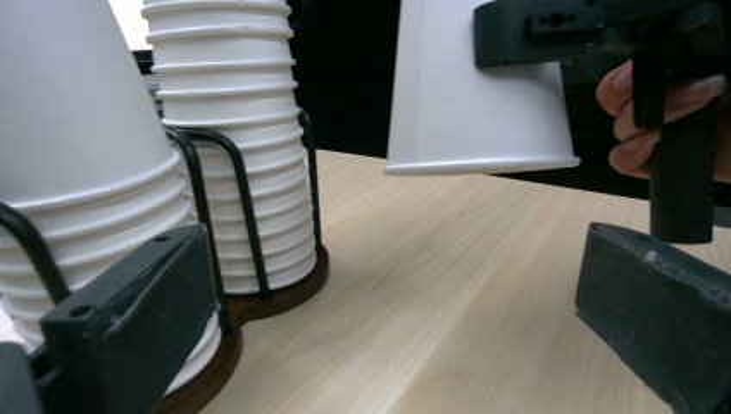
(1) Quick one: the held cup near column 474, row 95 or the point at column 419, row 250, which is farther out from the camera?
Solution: The point at column 419, row 250, it's more distant.
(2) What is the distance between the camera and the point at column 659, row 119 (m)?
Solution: Its depth is about 0.144 m.
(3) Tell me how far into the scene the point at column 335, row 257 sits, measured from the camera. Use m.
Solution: The camera is 0.322 m from the point at column 335, row 257.
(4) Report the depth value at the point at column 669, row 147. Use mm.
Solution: Maybe 173 mm.
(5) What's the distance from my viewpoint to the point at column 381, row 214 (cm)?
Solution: 39.6 cm or so.
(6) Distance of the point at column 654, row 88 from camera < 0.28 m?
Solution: yes
